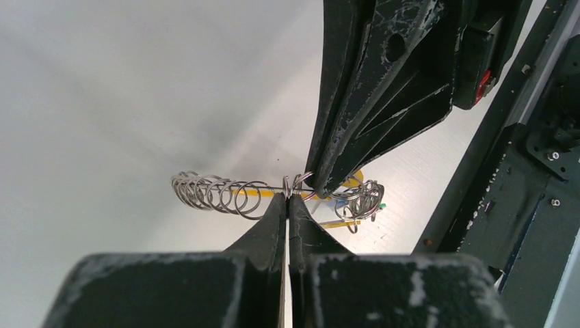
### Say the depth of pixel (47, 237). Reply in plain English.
Looks like 23.8 centimetres.

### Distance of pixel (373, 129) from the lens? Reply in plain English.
The depth is 13.8 centimetres.

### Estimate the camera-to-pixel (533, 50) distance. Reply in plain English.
Depth: 38.8 centimetres.

